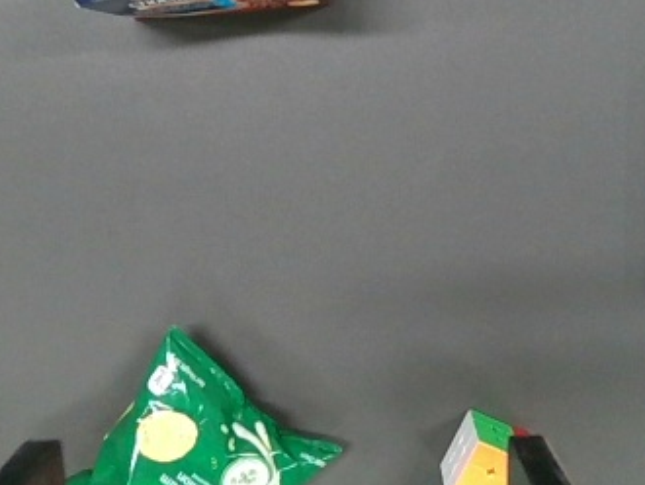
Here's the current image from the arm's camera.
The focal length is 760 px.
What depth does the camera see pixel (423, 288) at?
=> roughly 59.6 centimetres
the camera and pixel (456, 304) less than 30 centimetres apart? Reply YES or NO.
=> NO
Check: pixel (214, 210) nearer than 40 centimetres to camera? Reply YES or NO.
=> NO
